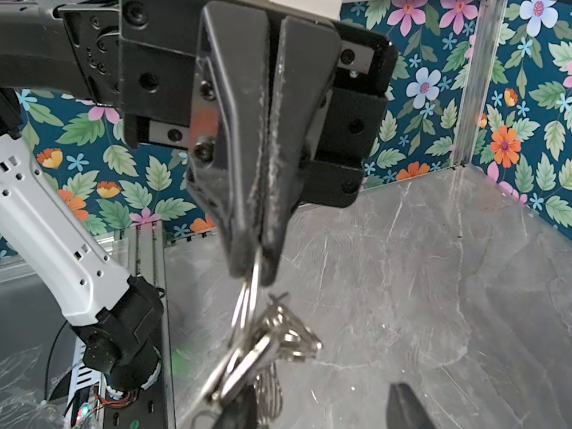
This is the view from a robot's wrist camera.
1. Is the spot at <477, 172> in front of the spot at <354, 124>, as seen from the camera? Write 1 for yes and 0 for no.
0
2. Quick one: the spot at <429, 205> nearer the lens than the spot at <23, 20>? Write 1 for yes and 0 for no.
0
3. what's the real distance the spot at <349, 262> to the spot at <354, 124>
55.0 centimeters
4. Which one is farther, camera-wise: the spot at <349, 262> or the spot at <398, 390>?
The spot at <349, 262>
5. How far does the camera sit from the spot at <78, 382>?
55.1 centimeters
6. Measure the straight-line distance from the spot at <398, 390> to the spot at <429, 205>.
75.4 centimeters
